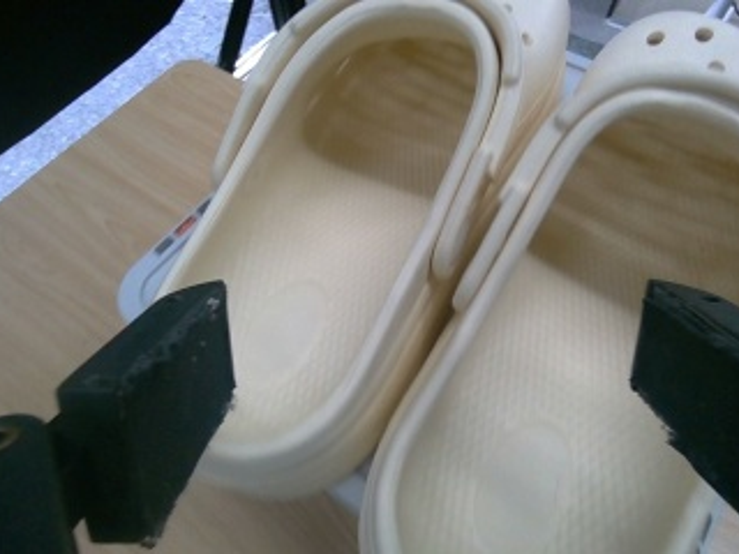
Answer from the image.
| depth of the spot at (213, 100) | 52.3 centimeters |
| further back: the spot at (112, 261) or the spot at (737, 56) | the spot at (112, 261) |
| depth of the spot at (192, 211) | 45.7 centimeters |
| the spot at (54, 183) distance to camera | 48.3 centimeters |
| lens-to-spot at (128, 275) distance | 42.8 centimeters |
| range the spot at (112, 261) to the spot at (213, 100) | 19.9 centimeters |
